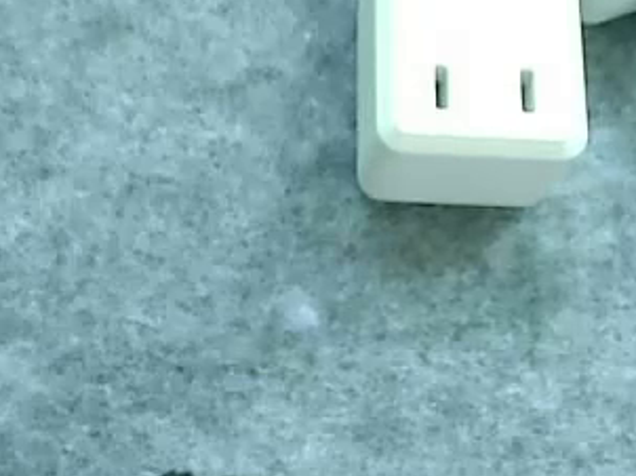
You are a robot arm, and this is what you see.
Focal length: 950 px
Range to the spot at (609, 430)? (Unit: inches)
6.4 inches

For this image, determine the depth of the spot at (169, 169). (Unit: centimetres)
16.3 centimetres

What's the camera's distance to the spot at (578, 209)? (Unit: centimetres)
17.2 centimetres

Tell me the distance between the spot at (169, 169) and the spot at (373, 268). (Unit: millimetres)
39 millimetres

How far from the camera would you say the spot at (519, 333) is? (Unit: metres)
0.164 metres

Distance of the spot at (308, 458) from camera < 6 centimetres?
nope

